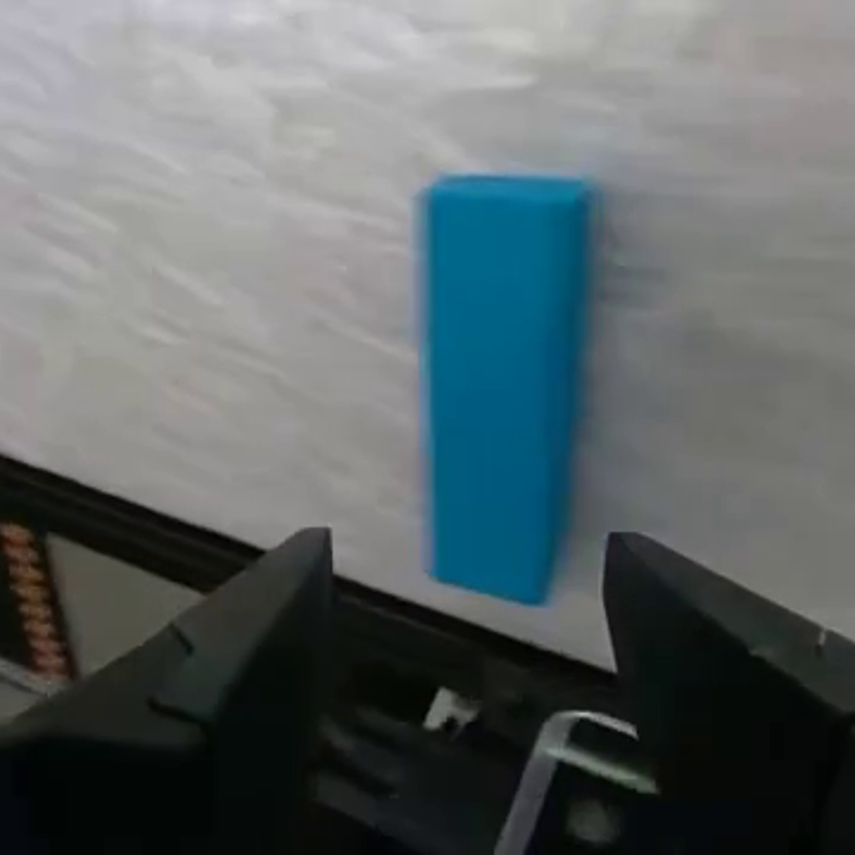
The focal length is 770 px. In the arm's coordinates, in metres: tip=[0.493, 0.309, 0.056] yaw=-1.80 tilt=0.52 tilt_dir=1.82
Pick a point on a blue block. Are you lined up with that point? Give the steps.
Blue block: pixel (507, 378)
Going straight down, the gripper lands at: (551, 446)
Error right in the picture: about -0.009 m
Error up in the picture: about 0.011 m
Picture right, in the arm's axes = (cos(yaw), sin(yaw)) = (cos(-1.80), sin(-1.80)) = (-0.227, -0.974)
Picture up, in the arm's axes = (-sin(yaw), cos(yaw)) = (0.974, -0.227)
Move = error right * picture right + error up * picture up = -0.009 * (-0.227, -0.974) + 0.011 * (0.974, -0.227) = (0.013, 0.006) m
New position = tip + move = (0.493, 0.309) + (0.013, 0.006) = (0.506, 0.315) m
Distance to move = sqrt(0.013^2 + 0.006^2) = 0.014 m
Lined up (within 0.02 m)? 0.014 < 0.02, so yes
